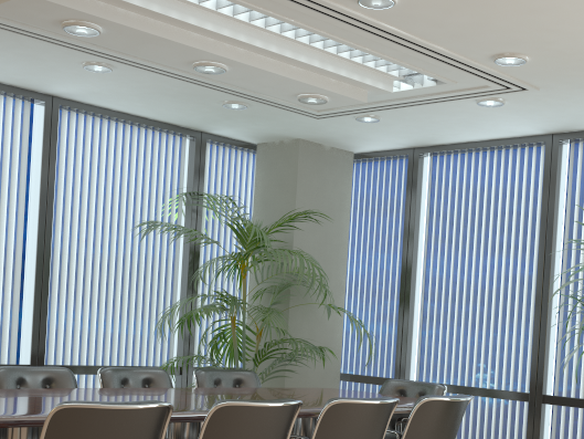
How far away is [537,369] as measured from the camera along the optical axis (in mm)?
8328

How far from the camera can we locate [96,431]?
434 cm

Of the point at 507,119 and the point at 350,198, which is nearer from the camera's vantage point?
the point at 507,119

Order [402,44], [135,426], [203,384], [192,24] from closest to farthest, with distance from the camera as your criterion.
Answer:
[135,426], [192,24], [402,44], [203,384]

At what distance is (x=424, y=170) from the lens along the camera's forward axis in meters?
9.62

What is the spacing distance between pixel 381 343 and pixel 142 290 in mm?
2462

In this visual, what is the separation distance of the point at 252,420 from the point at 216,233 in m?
4.97

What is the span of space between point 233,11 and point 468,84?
2.00 meters

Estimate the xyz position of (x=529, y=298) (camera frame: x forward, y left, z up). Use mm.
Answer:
(8660, -2128, -701)

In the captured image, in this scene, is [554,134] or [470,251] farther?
[470,251]

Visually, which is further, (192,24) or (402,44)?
(402,44)

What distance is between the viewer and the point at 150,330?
913 centimetres

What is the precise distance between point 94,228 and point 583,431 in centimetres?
464

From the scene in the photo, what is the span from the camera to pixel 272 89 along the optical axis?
6.85 meters

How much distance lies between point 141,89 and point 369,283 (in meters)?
3.32

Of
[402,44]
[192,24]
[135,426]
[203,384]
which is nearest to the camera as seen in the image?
[135,426]

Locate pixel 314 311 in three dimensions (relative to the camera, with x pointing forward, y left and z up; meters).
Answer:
(9.61, -0.22, -0.91)

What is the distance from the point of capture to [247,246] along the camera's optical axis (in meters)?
8.87

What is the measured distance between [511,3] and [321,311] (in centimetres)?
486

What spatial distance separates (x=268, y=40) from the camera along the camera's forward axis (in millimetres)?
6219

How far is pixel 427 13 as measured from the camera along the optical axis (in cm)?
563

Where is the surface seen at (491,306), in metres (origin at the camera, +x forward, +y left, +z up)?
(8.92, -1.85, -0.80)

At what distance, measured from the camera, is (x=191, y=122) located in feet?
29.9
